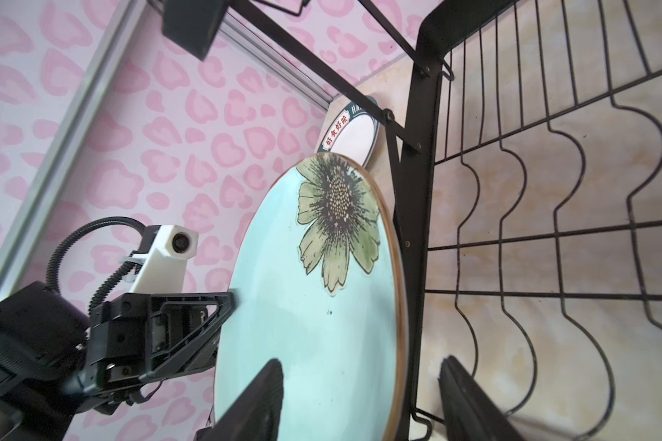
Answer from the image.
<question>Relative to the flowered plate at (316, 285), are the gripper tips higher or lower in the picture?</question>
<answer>Lower</answer>
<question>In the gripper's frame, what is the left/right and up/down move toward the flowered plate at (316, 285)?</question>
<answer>Left by 27 mm, down by 23 mm</answer>
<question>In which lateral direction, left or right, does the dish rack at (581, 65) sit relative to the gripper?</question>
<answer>Right</answer>
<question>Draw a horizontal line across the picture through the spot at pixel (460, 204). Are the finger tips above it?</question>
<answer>No</answer>
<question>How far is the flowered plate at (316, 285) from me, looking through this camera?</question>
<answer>173 mm</answer>
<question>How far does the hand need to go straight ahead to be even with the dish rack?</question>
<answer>168 mm</answer>
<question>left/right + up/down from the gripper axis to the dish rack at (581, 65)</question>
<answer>Right by 178 mm, up by 106 mm</answer>
